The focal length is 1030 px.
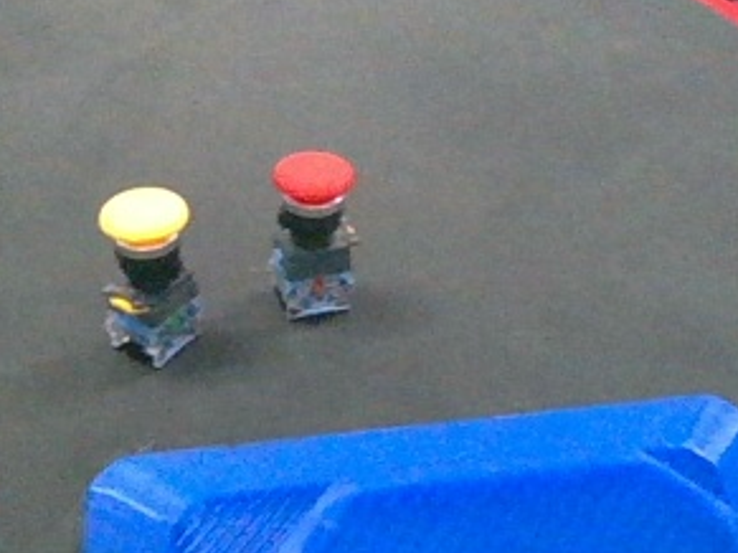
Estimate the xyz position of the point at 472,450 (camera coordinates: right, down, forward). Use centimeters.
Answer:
(0.7, 1.2, 7.1)

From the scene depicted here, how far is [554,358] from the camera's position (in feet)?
1.635

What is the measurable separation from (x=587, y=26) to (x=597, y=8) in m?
0.044

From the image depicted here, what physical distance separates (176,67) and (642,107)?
34.7 cm

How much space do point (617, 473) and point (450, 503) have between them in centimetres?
1.2

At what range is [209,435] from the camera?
0.444 meters

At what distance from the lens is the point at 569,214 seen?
61.1 cm

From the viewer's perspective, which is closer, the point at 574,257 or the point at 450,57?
the point at 574,257

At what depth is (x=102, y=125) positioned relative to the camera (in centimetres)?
69.1

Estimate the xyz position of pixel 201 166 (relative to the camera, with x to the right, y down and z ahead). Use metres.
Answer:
(-0.108, -0.071, 0.648)

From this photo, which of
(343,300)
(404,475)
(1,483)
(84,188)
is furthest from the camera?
(84,188)

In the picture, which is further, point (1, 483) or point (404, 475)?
point (1, 483)

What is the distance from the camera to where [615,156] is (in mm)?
679

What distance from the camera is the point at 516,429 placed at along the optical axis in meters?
0.073

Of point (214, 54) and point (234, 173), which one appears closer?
point (234, 173)

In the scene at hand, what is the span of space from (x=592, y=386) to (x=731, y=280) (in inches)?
5.13

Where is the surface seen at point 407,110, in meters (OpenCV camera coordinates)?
(0.026, -0.118, 0.724)

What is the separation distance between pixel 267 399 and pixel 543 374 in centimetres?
13.1

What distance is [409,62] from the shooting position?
0.797 meters

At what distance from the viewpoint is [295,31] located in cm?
84.0

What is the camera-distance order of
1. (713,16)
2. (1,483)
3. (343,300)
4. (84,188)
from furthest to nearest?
(713,16) → (84,188) → (343,300) → (1,483)

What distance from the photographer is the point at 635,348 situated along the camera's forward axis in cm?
50.7

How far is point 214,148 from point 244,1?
0.893ft
